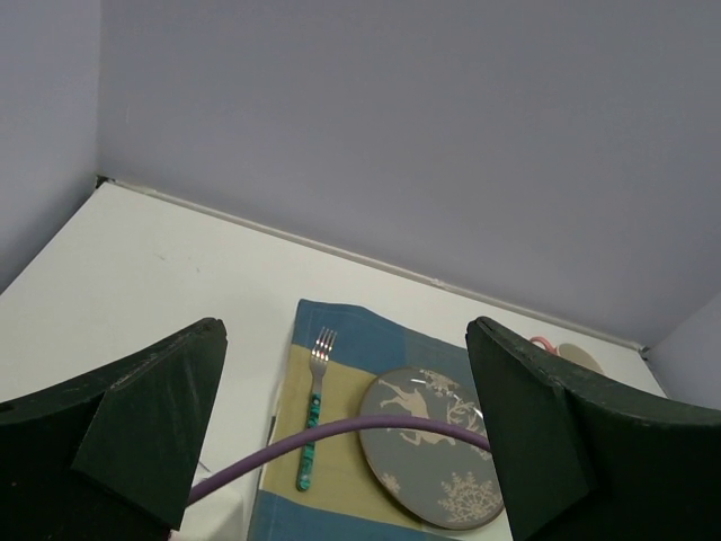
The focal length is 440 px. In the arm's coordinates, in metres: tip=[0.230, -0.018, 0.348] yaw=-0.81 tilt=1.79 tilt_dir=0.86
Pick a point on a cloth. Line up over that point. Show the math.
Cloth: at (346, 506)
Spot straight below the gripper: below the image
Gap right in the image ≈ 0.122 m
Gap up in the image ≈ 0.105 m
Image right, in the arm's axes = (cos(yaw), sin(yaw)) = (cos(-0.81), sin(-0.81)) = (0.689, -0.724)
Image up, in the arm's axes = (-sin(yaw), cos(yaw)) = (0.724, 0.689)
Move = gap right · image right + gap up · image up = 0.122 · (0.689, -0.724) + 0.105 · (0.724, 0.689) = (0.160, -0.016) m
New position = tip + move = (0.230, -0.018) + (0.160, -0.016) = (0.390, -0.034) m
Distance to move = √(0.160² + (-0.016)²) = 0.161 m
Lined up before moving (within 0.02 m)? 0.161 ≥ 0.02, so no
